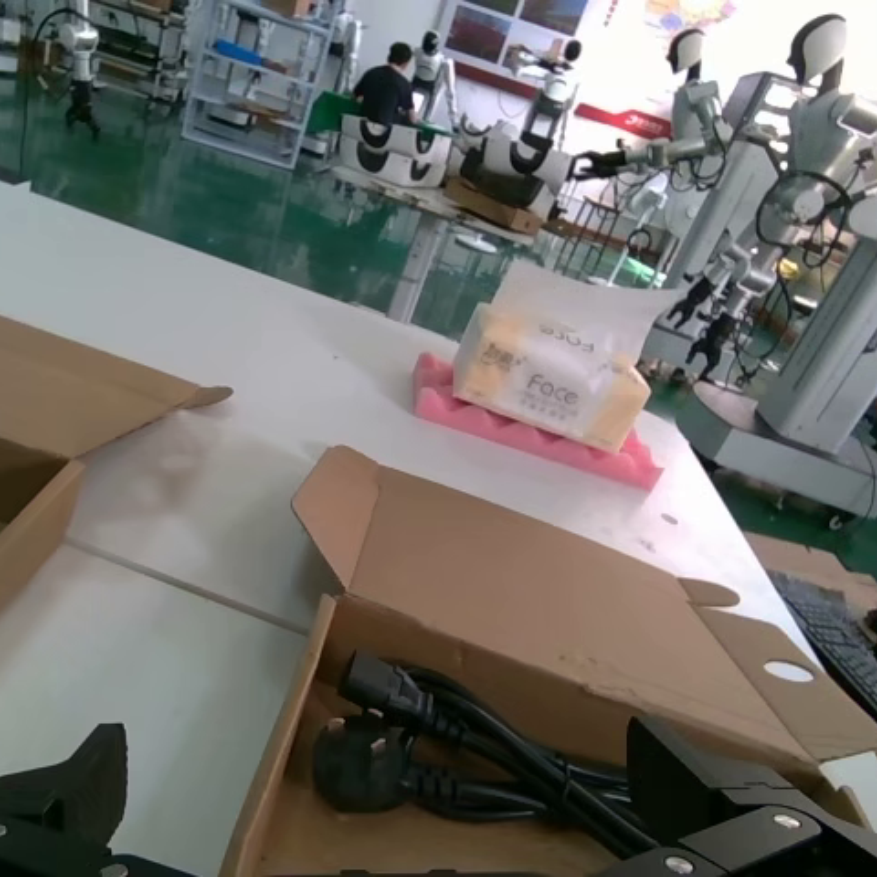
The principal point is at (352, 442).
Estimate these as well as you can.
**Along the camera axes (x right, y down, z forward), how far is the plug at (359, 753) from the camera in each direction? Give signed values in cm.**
(0.3, 11.9, 27.2)

